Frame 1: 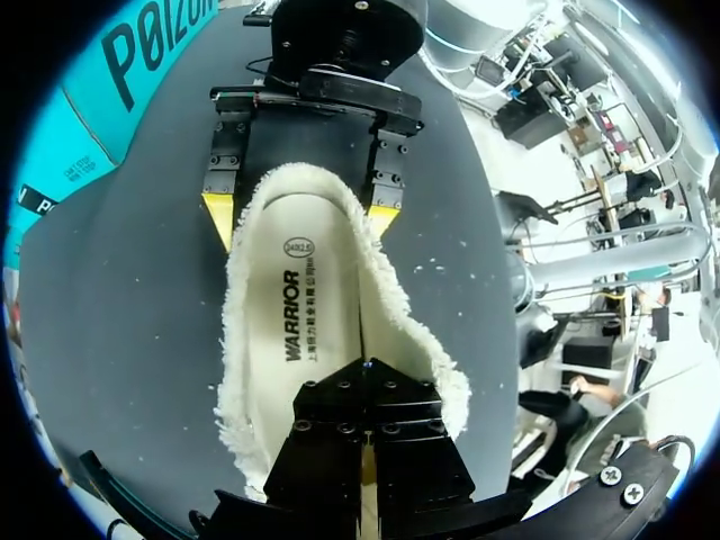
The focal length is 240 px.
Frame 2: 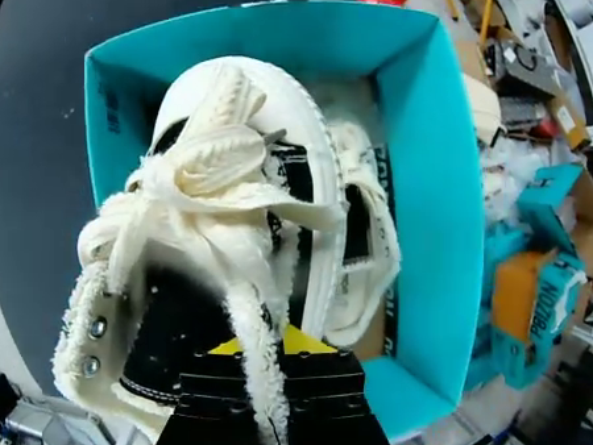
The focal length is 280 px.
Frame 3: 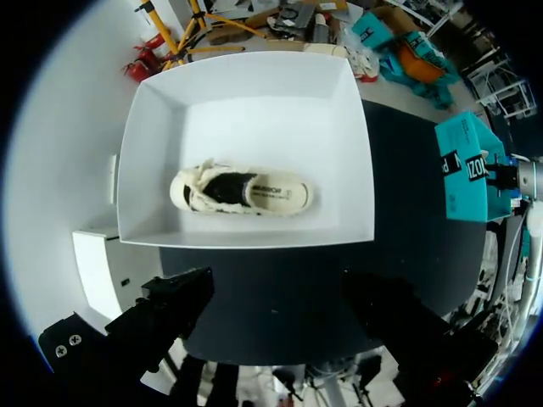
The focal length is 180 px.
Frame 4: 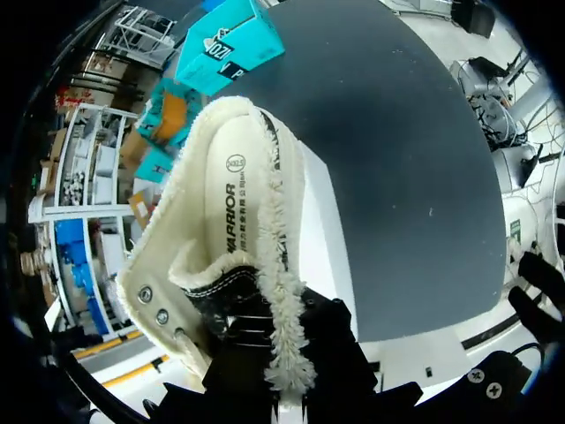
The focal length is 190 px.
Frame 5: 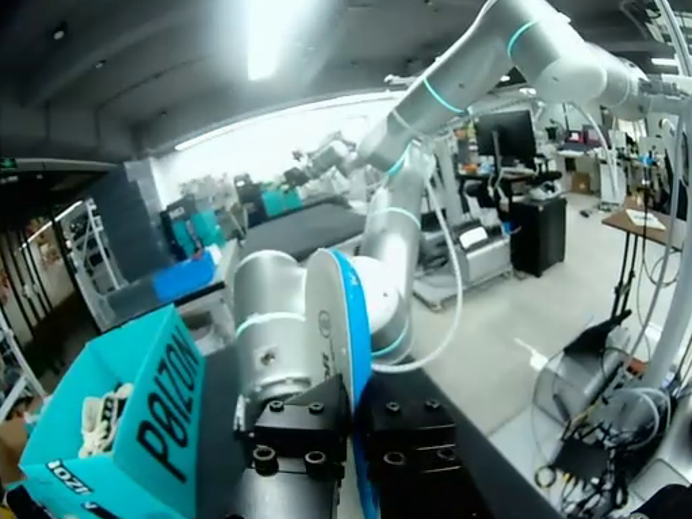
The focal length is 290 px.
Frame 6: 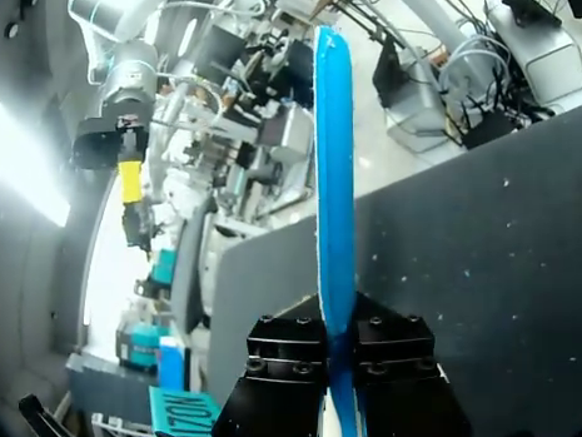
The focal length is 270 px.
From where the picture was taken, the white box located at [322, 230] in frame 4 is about 22 centimeters away.
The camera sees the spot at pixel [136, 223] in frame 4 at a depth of 148 centimeters.
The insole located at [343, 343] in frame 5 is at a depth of 11 centimeters.
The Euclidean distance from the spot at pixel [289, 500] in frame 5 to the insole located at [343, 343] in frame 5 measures 6 centimeters.
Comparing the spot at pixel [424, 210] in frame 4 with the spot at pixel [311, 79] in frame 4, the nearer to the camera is the spot at pixel [424, 210] in frame 4.
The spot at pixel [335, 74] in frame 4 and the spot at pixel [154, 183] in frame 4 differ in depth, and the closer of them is the spot at pixel [335, 74] in frame 4.
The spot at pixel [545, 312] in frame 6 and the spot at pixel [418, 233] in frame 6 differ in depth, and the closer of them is the spot at pixel [545, 312] in frame 6.
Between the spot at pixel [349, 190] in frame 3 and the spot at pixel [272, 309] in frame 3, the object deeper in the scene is the spot at pixel [272, 309] in frame 3.
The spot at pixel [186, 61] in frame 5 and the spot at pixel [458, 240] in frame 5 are 367 centimeters apart.
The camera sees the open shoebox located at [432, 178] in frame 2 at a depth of 24 centimeters.
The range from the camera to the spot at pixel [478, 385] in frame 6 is 11 centimeters.
